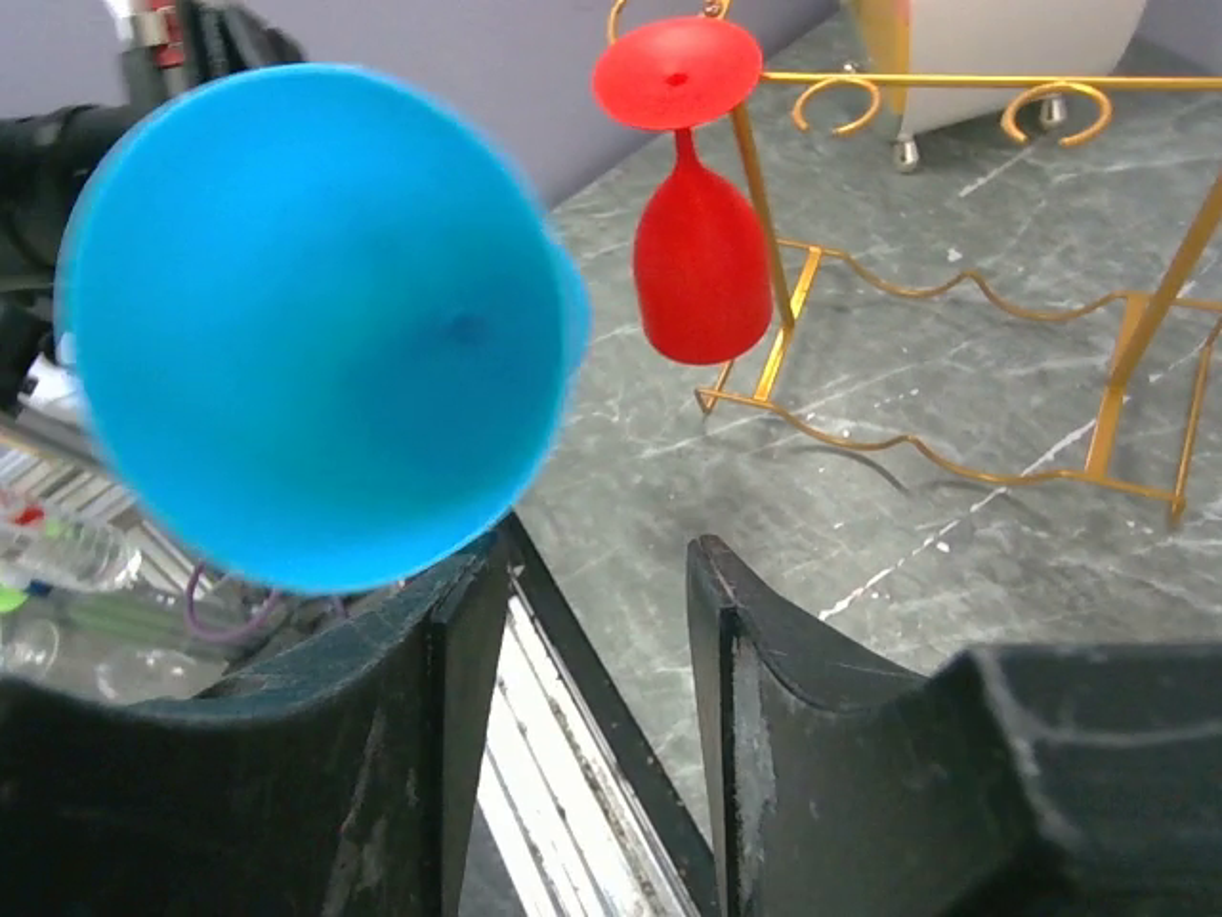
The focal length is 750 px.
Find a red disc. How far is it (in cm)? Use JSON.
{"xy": [676, 71], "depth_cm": 33.2}
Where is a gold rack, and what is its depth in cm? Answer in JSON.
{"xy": [1148, 310], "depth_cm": 42.5}
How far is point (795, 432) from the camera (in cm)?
60.7
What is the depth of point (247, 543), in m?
0.127
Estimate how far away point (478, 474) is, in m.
0.129
